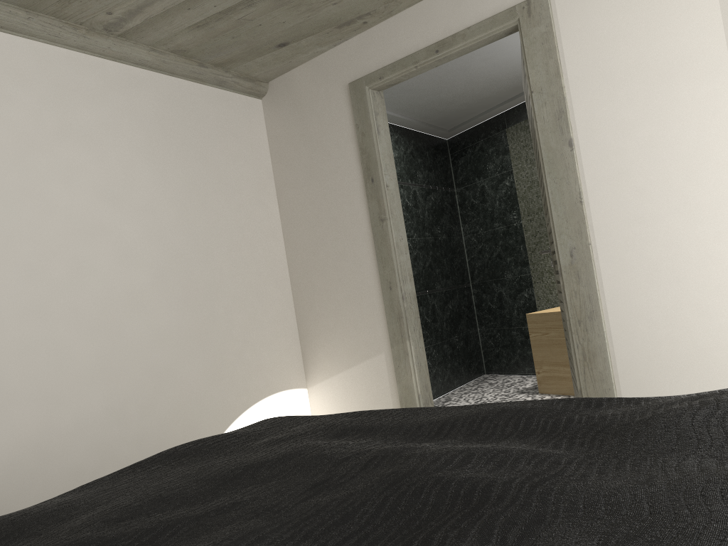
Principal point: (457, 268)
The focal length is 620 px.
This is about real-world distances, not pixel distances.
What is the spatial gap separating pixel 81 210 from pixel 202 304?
886 millimetres

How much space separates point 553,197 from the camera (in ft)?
10.7

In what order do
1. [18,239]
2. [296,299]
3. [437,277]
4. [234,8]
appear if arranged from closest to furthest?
[18,239] → [234,8] → [296,299] → [437,277]

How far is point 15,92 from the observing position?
10.1 feet

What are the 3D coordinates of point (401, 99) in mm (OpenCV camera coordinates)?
(-505, -1529, 5638)

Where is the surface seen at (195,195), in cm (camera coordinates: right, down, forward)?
(-166, -47, 396)

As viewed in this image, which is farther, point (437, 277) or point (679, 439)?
point (437, 277)

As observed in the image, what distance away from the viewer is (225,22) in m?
3.55

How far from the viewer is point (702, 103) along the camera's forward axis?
2886mm

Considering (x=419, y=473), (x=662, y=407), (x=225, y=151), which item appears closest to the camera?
(x=419, y=473)

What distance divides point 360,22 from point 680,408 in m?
3.35

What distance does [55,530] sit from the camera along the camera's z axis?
3.66 feet

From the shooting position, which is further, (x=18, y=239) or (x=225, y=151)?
(x=225, y=151)

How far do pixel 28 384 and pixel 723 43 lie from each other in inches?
142

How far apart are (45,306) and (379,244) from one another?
6.02ft

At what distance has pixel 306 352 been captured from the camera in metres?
4.56

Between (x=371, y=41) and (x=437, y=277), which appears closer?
(x=371, y=41)

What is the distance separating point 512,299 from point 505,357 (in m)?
0.70

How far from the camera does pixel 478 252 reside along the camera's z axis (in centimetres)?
712

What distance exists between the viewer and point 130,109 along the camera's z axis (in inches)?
143

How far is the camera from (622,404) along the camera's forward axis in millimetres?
1421

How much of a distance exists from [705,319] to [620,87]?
47.1 inches

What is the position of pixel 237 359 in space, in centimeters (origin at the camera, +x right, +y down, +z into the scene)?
(-143, 59, 404)
